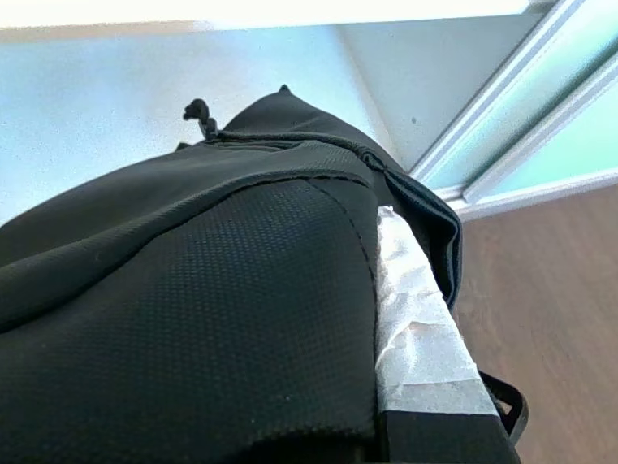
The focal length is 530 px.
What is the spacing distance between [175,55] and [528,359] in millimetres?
994

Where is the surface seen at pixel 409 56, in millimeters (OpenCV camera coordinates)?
(199, -347, 1050)

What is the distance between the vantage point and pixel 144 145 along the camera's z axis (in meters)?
1.00

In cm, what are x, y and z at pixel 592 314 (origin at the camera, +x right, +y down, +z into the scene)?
(66.1, 19.4, 123.2)

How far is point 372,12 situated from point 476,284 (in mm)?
724

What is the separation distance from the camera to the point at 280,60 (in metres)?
1.19

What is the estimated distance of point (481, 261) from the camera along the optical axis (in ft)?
3.97

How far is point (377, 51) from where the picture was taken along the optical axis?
115.3 centimetres

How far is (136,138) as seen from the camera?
100.2 centimetres

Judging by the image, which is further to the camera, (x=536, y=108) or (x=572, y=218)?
(x=572, y=218)

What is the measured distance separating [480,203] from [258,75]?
0.55m

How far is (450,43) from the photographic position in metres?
0.93

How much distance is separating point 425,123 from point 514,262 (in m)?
0.42

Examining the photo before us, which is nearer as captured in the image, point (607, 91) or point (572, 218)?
point (607, 91)

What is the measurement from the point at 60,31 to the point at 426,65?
694 mm

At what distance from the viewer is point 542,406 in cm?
108.3

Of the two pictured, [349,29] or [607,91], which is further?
[349,29]

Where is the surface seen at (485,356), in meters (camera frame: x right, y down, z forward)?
(0.367, 0.259, 1.097)

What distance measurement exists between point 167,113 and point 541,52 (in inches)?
26.73

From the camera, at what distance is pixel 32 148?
93.6cm

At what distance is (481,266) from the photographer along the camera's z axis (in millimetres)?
1203
